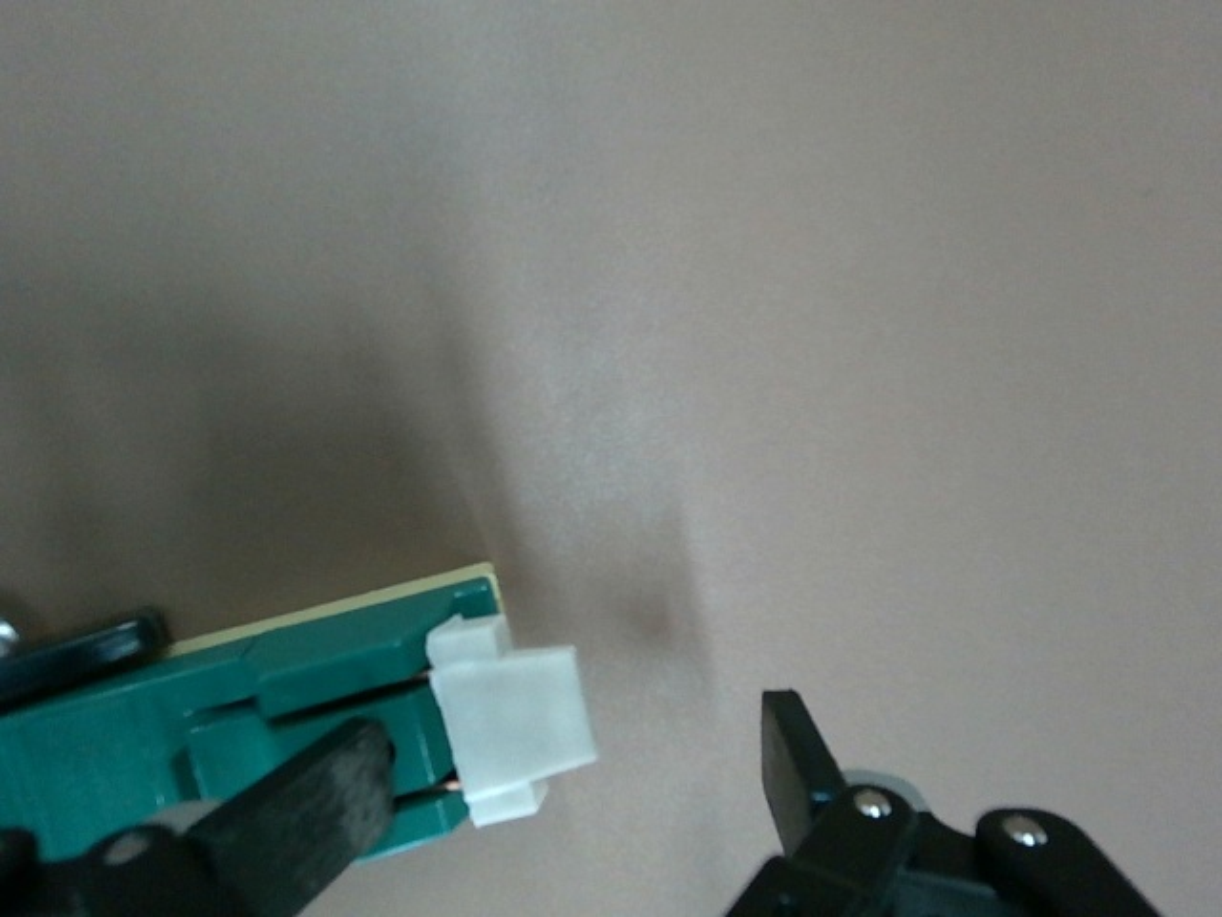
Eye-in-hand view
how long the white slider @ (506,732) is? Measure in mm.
The object referred to as the white slider @ (506,732) is roughly 39 mm long.
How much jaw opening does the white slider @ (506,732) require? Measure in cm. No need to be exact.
Edge to edge, the white slider @ (506,732) spans 3 cm.
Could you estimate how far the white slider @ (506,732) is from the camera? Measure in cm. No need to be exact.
Along the camera's viewing axis, the white slider @ (506,732) is 14 cm out.
